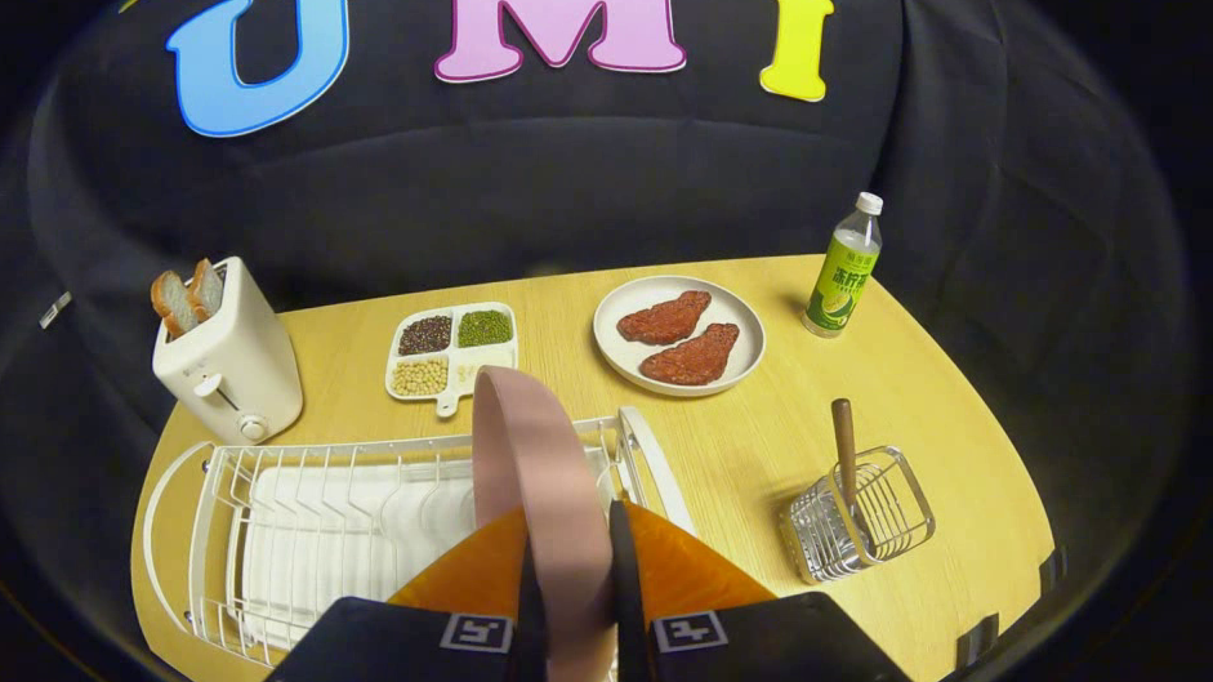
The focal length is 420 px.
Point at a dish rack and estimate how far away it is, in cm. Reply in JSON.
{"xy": [324, 517], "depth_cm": 30.3}
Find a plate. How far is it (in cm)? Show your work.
Pixel: (661, 288)
Edges: (596, 335), (765, 335)
Size in the image = 765 - 596 = 169 px
Physical size ≈ 20.1 cm
Depth = focal length × physical size / size in the image = 420 × 20.1 / 169 = 50.0 cm
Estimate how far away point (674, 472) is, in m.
0.361
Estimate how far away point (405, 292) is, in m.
0.609
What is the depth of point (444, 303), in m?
0.546
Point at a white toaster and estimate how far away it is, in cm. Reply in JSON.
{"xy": [227, 365], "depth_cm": 29.3}
